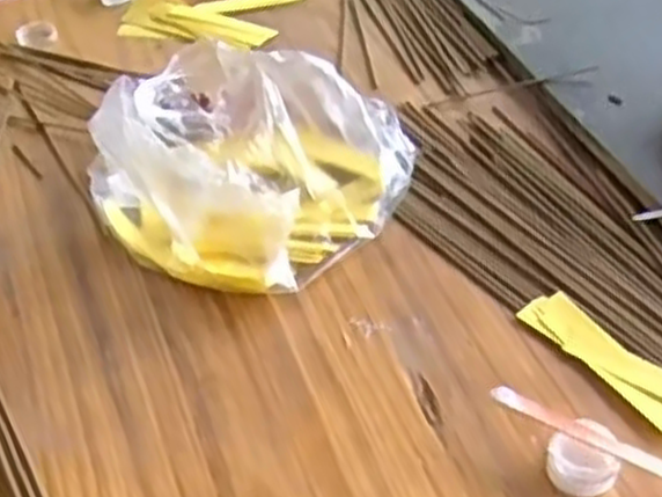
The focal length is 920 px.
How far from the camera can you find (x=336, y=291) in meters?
0.616

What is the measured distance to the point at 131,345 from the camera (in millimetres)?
586

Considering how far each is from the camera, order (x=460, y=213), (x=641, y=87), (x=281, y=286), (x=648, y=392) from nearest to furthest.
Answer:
1. (x=648, y=392)
2. (x=281, y=286)
3. (x=460, y=213)
4. (x=641, y=87)

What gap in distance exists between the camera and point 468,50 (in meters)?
0.822

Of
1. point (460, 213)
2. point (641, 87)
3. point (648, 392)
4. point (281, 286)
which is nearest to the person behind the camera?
point (648, 392)

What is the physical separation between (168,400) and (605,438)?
0.253 m

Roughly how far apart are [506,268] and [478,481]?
0.170m

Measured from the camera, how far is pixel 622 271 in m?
0.615

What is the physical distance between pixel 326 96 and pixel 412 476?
0.303 metres

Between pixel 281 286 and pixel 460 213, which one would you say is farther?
pixel 460 213

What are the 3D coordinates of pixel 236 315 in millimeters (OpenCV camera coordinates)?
(-62, 44, 603)

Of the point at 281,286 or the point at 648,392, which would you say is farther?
the point at 281,286

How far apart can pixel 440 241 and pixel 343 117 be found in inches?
4.75

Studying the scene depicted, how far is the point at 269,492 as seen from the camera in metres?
0.505

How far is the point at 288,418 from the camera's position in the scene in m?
0.541

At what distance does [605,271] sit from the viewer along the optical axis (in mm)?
617

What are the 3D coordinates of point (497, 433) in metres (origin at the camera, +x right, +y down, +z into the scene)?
(0.095, 0.106, 0.528)

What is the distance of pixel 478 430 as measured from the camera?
53.1cm

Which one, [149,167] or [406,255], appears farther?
[406,255]

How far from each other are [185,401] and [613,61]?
1.512ft

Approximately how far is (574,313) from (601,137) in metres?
0.180

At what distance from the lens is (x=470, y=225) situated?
0.659 metres

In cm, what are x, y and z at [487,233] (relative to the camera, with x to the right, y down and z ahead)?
(11.1, -1.1, 65.3)
